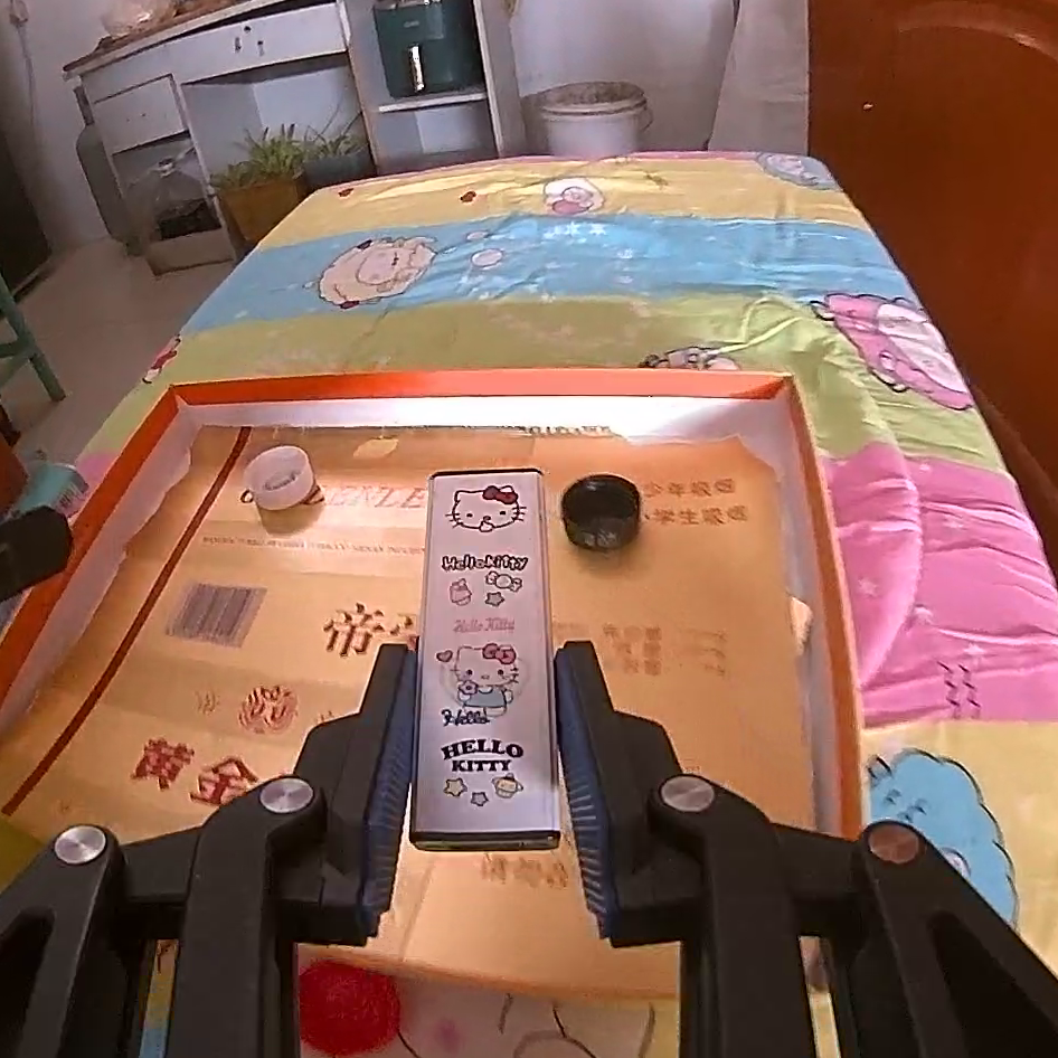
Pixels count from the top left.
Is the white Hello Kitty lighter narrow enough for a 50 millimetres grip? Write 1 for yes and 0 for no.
1
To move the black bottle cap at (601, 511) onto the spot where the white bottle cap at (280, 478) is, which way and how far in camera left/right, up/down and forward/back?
Left 133 millimetres / up 13 millimetres / forward 42 millimetres.
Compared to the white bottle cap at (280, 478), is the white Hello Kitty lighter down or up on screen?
Down.
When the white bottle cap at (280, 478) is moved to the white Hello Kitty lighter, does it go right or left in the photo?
Right.
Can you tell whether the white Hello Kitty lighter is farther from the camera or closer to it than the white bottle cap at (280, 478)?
Closer.
